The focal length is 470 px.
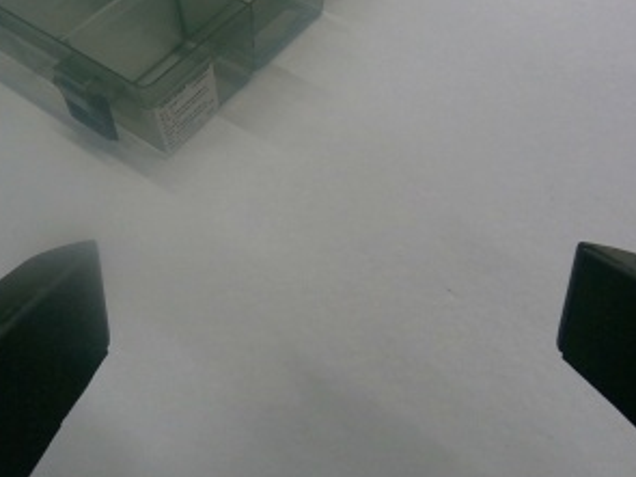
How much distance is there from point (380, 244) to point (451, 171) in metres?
0.05

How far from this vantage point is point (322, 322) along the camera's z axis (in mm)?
177

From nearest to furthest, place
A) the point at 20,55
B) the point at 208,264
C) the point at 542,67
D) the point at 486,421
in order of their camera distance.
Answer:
1. the point at 486,421
2. the point at 208,264
3. the point at 20,55
4. the point at 542,67

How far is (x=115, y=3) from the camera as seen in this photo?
0.637 ft

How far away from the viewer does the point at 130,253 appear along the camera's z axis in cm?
18.6

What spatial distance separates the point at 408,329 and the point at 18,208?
0.17 meters

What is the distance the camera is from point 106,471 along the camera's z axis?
0.15m

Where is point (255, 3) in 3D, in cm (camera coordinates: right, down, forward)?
(-2.7, -9.9, 19.5)

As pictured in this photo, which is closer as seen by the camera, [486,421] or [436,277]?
[486,421]

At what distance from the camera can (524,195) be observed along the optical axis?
209mm

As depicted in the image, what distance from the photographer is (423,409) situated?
0.16 m

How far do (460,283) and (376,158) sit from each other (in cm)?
6.7

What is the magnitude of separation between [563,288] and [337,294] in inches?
3.48

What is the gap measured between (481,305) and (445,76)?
12.2 centimetres

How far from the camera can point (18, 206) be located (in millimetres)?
193

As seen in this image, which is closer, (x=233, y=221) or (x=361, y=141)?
(x=233, y=221)

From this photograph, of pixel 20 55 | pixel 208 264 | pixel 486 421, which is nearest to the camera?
pixel 486 421

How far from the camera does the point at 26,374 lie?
2.44 inches

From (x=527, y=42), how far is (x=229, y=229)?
0.19m

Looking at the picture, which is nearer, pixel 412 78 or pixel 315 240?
pixel 315 240

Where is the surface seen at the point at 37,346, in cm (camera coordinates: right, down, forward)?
(-4.0, 1.6, 6.4)

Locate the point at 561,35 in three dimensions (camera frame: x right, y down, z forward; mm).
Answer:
(131, -109, 260)

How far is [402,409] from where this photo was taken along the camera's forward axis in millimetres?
164
